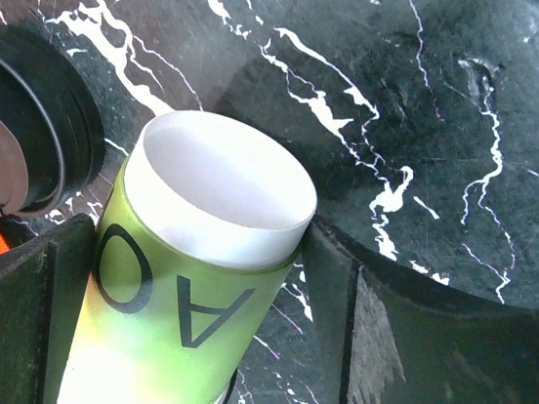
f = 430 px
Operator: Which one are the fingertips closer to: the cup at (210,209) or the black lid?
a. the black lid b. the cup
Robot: b
